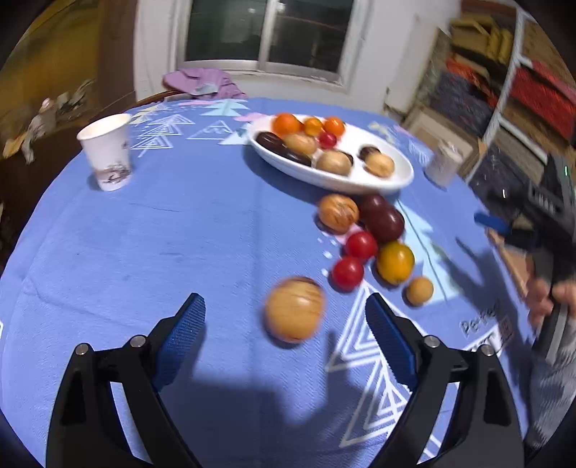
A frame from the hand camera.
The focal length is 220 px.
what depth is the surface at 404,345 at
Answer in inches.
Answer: roughly 2.6 in
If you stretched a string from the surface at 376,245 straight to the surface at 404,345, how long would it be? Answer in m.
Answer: roughly 0.135 m
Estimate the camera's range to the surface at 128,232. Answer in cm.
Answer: roughly 18.0 cm
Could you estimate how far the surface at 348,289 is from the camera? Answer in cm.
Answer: roughly 17.7 cm
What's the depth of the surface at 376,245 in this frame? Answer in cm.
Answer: roughly 19.2 cm
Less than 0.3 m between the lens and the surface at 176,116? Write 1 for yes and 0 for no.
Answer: 0
